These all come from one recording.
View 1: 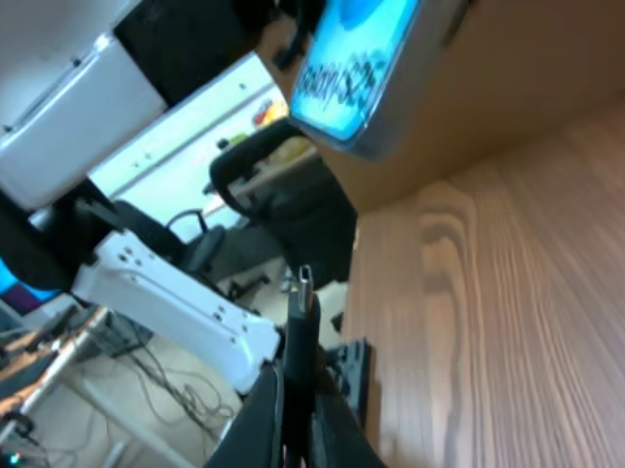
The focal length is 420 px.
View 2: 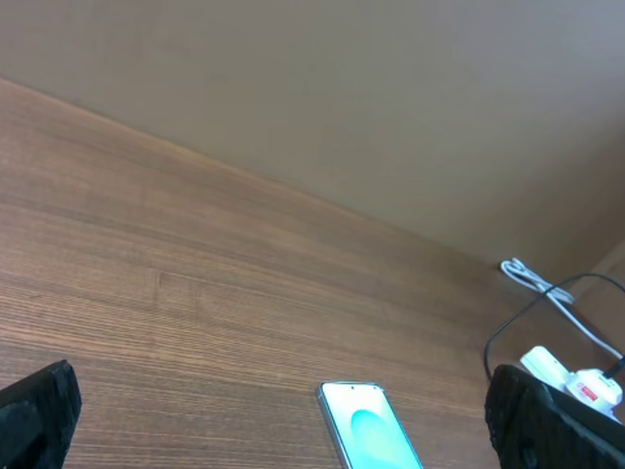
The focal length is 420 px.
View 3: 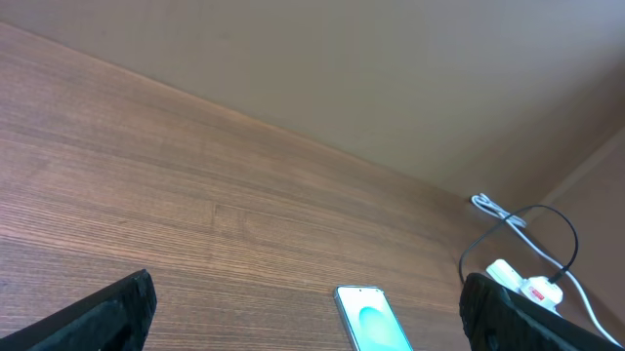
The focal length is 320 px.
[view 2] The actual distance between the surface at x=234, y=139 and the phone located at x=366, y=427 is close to 0.43m.
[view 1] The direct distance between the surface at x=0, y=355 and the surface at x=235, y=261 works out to 1.42m.
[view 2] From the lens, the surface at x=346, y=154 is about 0.67m away.
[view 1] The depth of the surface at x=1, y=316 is 1.89m.
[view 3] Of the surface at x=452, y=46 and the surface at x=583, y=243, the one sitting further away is the surface at x=583, y=243.
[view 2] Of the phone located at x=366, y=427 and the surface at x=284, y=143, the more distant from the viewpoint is the surface at x=284, y=143.
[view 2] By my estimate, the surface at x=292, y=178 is 0.67m from the camera.
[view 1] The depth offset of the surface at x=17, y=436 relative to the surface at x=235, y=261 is -1.72m.
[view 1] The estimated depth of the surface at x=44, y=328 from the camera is 1.72m.
